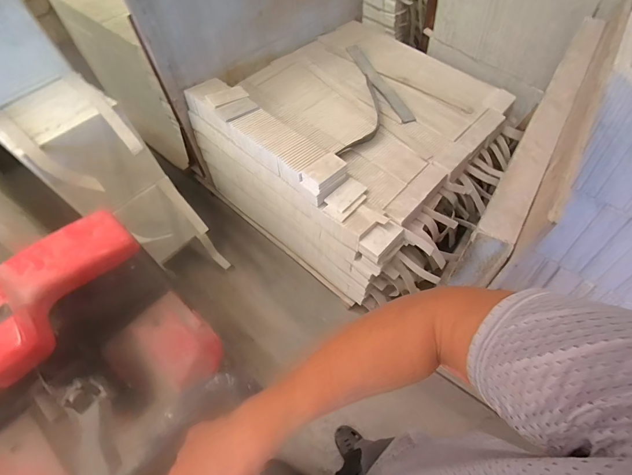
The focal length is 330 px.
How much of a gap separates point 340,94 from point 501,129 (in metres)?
0.786

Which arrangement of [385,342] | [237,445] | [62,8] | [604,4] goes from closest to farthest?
[237,445]
[385,342]
[604,4]
[62,8]

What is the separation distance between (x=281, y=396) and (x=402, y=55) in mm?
1921

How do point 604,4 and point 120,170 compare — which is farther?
point 604,4

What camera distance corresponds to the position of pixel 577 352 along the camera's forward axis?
21.9 centimetres

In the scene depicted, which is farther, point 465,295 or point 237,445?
point 465,295

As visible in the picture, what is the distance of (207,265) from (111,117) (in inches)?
30.84

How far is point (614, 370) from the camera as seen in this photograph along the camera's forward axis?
197mm

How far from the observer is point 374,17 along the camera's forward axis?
7.354ft

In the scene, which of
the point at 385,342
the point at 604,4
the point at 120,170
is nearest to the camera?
the point at 385,342

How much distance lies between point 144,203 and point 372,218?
2.890 feet

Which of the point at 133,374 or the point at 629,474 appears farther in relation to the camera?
the point at 133,374

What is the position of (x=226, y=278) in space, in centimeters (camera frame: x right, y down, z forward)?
(-42.7, 19.5, 155.1)

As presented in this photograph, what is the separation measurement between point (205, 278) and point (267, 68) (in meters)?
1.043

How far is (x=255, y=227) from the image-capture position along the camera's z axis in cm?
166.3

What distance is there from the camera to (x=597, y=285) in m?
1.220

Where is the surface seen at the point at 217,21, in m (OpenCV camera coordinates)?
(-0.393, -0.860, 1.294)

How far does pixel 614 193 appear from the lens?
0.944 meters

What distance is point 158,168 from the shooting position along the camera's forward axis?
128.2cm

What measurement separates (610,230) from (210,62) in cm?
158.0

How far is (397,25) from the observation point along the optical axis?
7.403 ft

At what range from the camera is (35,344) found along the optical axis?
749 millimetres

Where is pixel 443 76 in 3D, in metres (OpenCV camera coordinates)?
(0.668, -0.843, 1.701)
